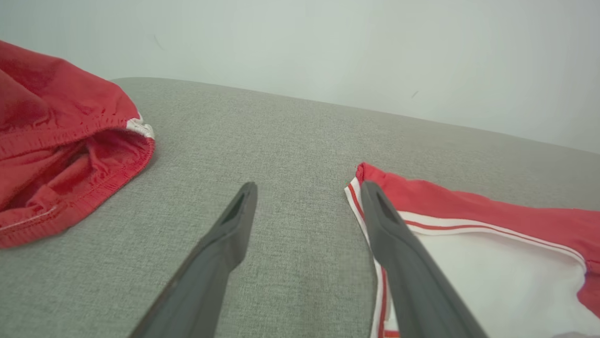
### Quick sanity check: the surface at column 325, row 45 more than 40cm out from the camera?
Yes

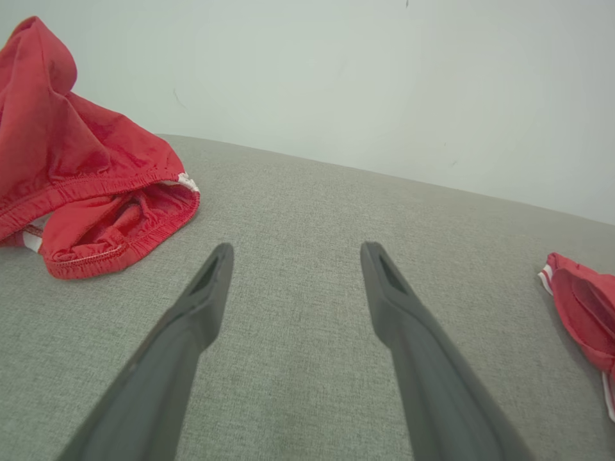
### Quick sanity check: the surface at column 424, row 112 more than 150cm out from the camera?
No

